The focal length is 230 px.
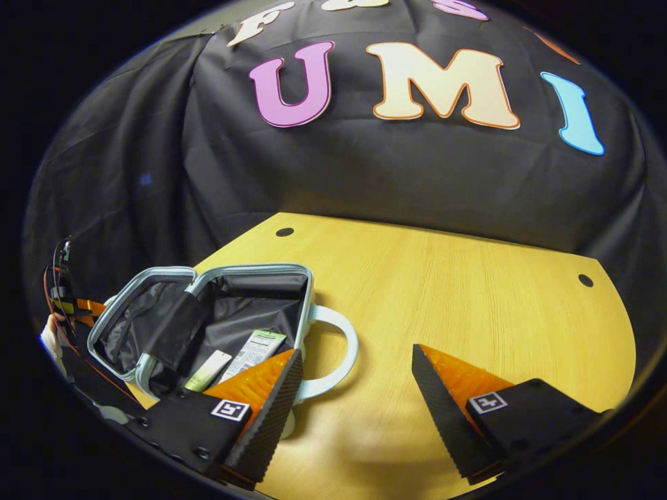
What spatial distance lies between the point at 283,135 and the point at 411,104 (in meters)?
0.369

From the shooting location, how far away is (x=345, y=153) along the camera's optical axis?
1.783ft

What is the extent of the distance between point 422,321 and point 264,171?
0.659 metres

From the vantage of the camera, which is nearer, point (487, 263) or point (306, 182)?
point (487, 263)

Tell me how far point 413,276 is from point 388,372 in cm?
23.7

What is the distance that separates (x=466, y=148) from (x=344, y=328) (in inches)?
20.28

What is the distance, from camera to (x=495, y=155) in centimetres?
39.2

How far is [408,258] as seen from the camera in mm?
490

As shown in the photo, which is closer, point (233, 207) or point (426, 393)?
point (426, 393)

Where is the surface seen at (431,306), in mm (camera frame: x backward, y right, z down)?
(-354, 169, 112)

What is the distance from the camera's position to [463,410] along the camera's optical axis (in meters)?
0.058

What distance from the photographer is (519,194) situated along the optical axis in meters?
0.416

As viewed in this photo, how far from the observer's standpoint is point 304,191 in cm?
66.6

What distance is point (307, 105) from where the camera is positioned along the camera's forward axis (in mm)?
482

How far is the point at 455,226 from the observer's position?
549 millimetres

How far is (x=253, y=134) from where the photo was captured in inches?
23.63

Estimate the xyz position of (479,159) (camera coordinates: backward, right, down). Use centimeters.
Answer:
(-41.8, 34.4, -25.6)

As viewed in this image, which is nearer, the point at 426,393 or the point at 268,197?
the point at 426,393

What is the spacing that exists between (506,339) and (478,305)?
0.308ft

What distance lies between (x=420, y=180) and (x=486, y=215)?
213 millimetres

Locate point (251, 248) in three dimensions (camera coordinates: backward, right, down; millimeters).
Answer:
(-595, -229, -5)

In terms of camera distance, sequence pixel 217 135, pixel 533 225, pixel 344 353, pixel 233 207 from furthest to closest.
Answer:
pixel 233 207, pixel 217 135, pixel 533 225, pixel 344 353

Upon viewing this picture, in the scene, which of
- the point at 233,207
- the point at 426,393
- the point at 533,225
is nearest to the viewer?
the point at 426,393
